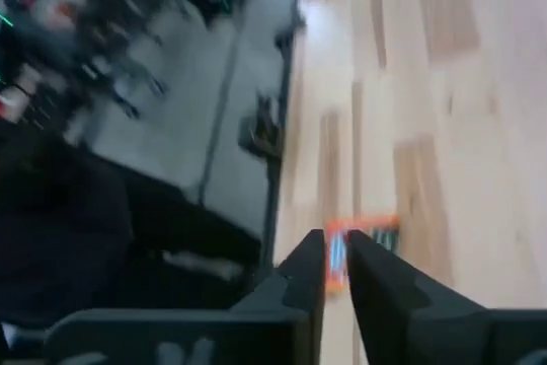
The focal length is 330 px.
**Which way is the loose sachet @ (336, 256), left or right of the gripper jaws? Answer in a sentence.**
Aligning the TCP with the loose sachet @ (336, 256) requires a shift to the right.

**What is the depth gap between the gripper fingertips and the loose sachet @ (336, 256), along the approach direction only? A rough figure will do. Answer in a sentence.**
The fingertips would come level with the loose sachet @ (336, 256) after a forward move of 16 centimeters.

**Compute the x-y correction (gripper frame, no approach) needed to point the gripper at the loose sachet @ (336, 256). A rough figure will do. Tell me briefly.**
You'd move 2 centimeters right and 11 centimeters down.

